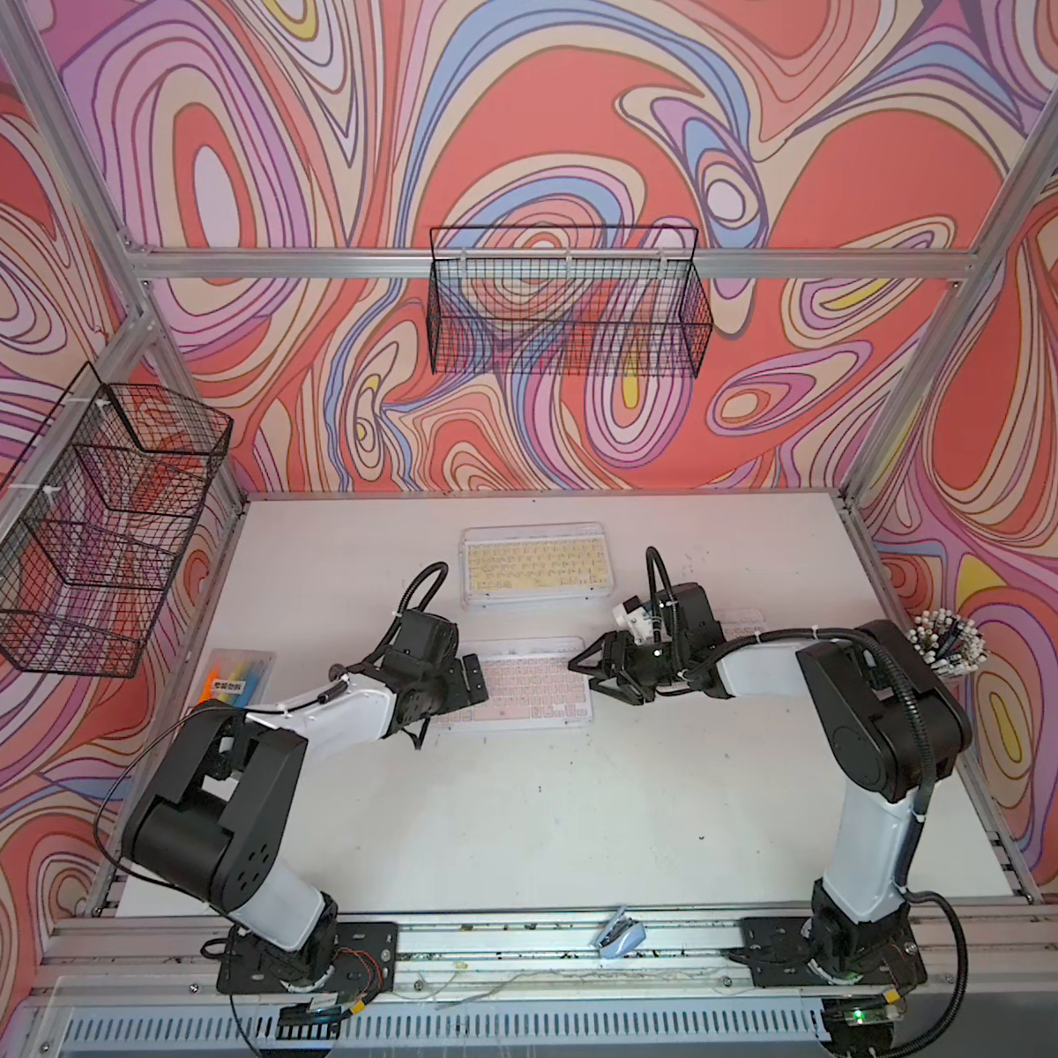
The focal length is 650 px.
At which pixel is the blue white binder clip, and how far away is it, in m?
(622, 935), 0.749 m
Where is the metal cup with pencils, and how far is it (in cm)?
(949, 641), 84.4 cm
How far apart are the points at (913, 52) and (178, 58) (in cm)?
84.7
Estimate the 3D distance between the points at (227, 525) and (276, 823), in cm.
89.3
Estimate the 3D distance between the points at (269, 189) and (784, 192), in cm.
68.4
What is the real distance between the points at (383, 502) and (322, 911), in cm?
75.3
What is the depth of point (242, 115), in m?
0.79
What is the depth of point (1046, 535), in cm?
80.6
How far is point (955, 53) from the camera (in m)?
0.75
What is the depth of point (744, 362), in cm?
105.1
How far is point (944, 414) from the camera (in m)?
1.02
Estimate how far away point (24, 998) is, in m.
0.72
